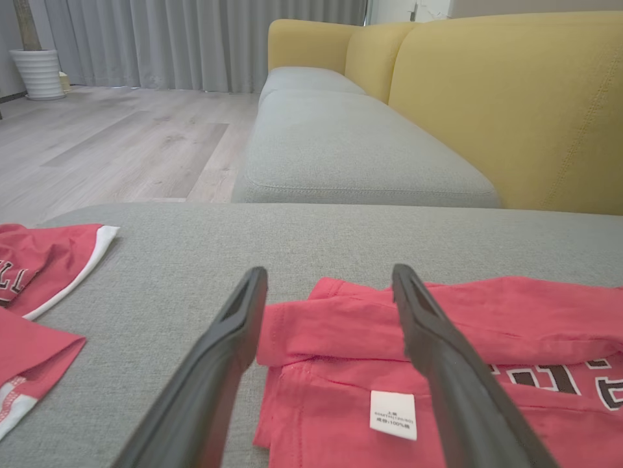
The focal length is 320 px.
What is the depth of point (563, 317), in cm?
24.2
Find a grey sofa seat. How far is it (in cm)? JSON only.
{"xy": [144, 304], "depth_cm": 26.0}
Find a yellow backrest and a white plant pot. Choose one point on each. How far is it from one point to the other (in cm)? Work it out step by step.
Yellow backrest: at (568, 98), depth ≈ 56.5 cm
White plant pot: at (37, 64), depth ≈ 239.8 cm
Offset in the image plane ≈ 300.5 cm
Depth offset = 239.8 - 56.5 = 183.3 cm
Total distance = sqrt(offset in the image plane^2 + depth offset^2) = sqrt(300.5^2 + 183.3^2) = 352.0 cm
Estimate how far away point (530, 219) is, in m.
0.451
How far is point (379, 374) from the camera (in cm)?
20.3
